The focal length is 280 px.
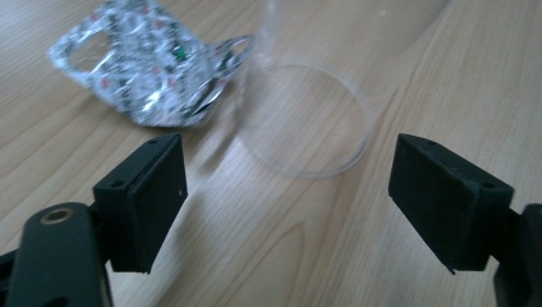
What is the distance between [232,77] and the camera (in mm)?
144

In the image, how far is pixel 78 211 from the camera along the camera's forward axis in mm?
66

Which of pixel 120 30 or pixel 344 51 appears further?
pixel 344 51

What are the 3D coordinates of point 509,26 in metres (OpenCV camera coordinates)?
(0.164, -0.088, 0.190)

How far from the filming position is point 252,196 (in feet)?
0.396

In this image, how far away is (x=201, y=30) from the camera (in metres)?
0.160

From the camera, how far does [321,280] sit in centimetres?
10.8

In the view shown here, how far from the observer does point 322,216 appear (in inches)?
4.71

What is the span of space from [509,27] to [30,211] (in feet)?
0.960

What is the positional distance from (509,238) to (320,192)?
6.9 centimetres

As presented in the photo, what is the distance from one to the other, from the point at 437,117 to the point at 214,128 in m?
0.119

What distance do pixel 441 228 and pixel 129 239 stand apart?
84 mm

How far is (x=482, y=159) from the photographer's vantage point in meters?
0.141

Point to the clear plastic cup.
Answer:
(307,108)

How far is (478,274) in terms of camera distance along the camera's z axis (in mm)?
115

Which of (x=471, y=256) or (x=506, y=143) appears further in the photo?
(x=506, y=143)

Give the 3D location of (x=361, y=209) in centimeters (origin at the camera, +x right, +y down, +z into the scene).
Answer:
(4.0, 2.5, 12.3)

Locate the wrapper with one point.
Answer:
(145, 67)

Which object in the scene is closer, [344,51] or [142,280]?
[142,280]
